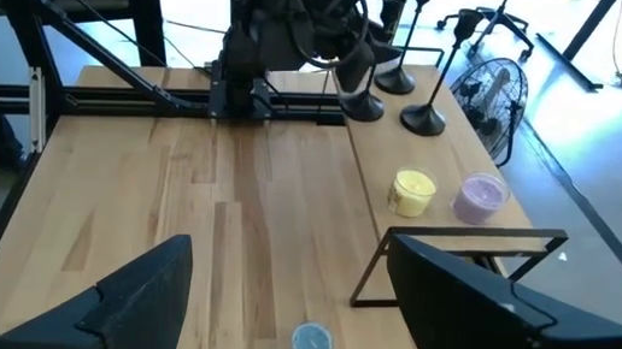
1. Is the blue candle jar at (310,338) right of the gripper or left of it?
right
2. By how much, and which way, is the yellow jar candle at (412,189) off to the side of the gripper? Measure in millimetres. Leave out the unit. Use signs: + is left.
-169
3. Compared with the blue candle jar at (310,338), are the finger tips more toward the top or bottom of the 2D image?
Top.
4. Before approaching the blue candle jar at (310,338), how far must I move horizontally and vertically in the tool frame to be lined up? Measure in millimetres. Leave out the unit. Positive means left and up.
(-50, -291)
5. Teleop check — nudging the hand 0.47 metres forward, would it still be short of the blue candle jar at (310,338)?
Nope.
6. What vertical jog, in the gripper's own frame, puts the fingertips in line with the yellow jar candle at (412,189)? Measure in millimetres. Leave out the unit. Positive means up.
-114
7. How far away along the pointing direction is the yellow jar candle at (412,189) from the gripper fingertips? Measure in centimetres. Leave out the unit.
33.3
